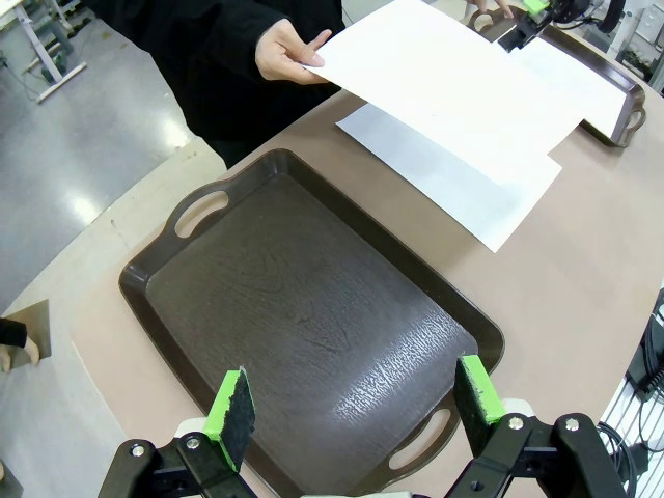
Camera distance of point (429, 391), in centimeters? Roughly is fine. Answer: 36 cm
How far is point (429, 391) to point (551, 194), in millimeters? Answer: 327 mm
